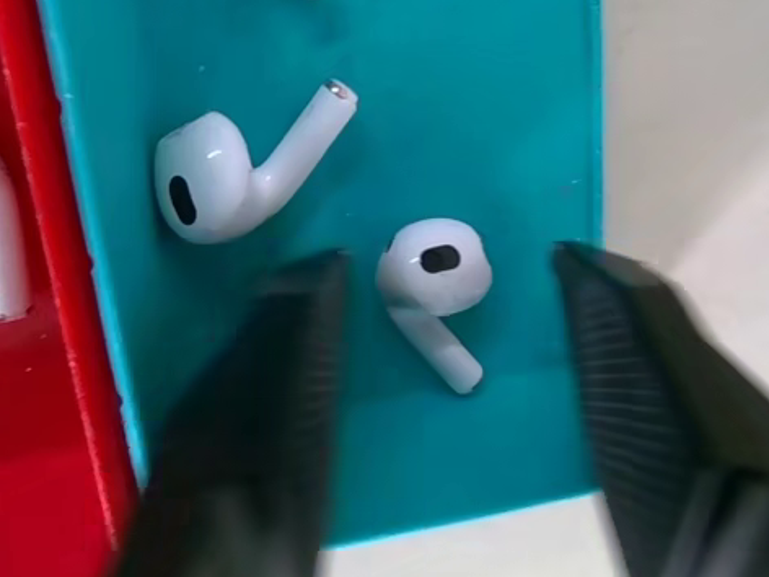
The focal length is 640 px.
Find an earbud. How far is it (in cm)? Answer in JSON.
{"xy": [432, 273], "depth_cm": 10.6}
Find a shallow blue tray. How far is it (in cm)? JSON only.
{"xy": [461, 25], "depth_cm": 10.2}
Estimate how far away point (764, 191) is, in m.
0.13
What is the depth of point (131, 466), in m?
0.07
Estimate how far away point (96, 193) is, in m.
0.07
